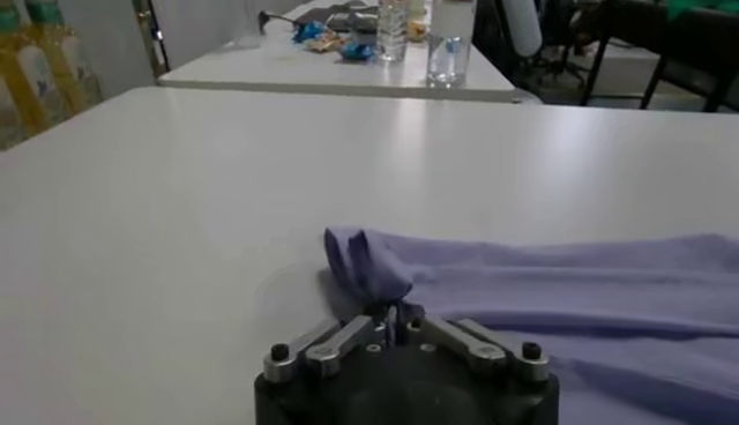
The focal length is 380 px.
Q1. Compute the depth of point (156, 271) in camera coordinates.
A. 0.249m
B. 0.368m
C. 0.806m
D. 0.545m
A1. A. 0.249m

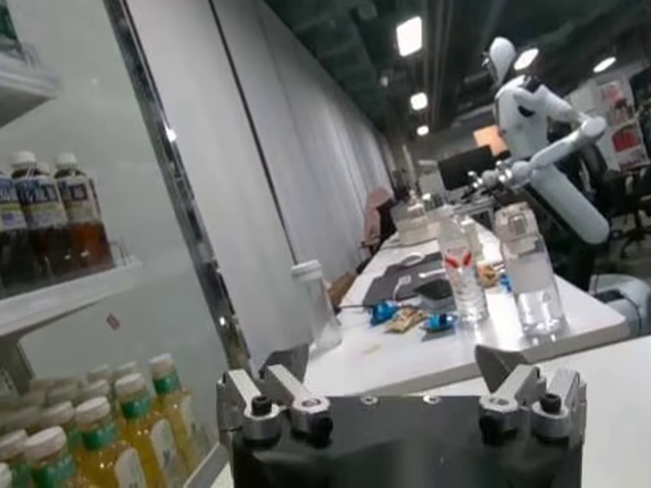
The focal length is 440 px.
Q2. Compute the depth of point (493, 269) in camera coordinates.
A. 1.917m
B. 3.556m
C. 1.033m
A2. C. 1.033m

